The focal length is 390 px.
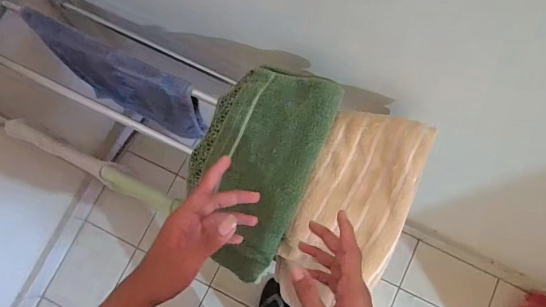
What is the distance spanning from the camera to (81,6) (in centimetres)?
86.2

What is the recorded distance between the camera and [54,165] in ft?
3.573

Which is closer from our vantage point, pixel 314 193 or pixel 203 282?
pixel 314 193

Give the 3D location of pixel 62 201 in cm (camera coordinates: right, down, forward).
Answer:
(-66.9, 15.2, 119.7)

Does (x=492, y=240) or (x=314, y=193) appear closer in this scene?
(x=314, y=193)

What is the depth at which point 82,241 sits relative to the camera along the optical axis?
136.9 centimetres

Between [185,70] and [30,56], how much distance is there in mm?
403

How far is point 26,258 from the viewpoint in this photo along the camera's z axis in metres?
1.147

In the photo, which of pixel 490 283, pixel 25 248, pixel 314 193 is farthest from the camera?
pixel 490 283

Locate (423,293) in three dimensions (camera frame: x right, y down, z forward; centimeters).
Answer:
(51.4, 47.9, 132.5)

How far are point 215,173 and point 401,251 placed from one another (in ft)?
3.708

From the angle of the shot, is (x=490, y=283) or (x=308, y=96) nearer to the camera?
(x=308, y=96)

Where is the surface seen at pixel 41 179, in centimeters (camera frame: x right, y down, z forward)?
(-65.4, 7.5, 106.9)

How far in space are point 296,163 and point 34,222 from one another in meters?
0.927

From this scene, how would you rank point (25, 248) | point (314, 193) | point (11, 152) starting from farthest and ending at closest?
point (25, 248), point (11, 152), point (314, 193)

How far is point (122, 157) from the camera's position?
134.8 cm

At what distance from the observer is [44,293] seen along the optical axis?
128.6 cm

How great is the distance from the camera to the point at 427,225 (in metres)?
1.284

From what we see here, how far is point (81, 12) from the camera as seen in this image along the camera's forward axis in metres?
0.865

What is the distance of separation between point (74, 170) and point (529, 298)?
4.945 feet

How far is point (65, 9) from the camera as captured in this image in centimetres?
84.1

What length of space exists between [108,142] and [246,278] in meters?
0.904

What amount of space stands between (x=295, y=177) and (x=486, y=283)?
3.531 ft
